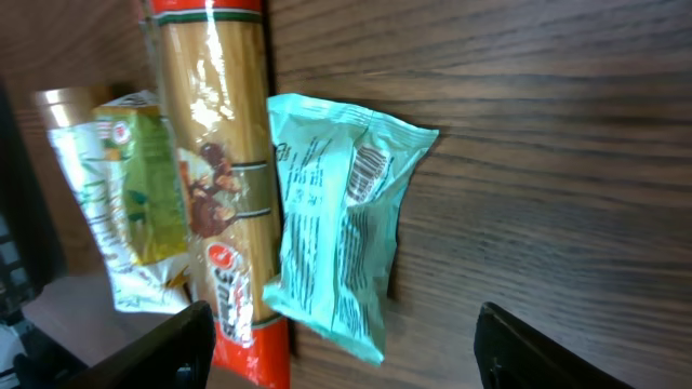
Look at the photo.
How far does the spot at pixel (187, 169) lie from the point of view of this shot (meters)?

That's 0.20 meters.

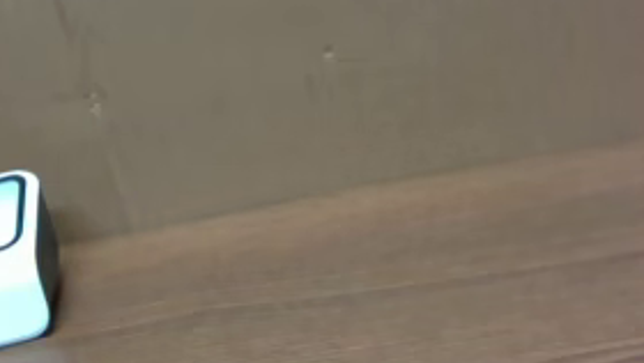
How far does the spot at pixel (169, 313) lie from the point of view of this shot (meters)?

That's 0.50 meters.

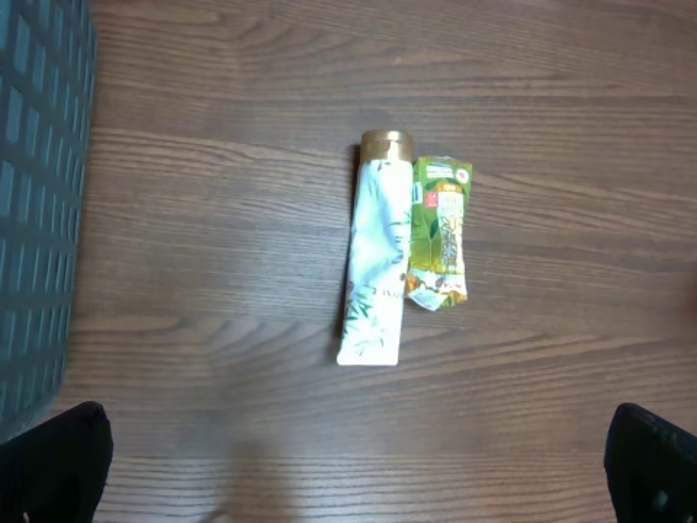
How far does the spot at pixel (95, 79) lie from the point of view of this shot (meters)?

That's 0.40 meters.

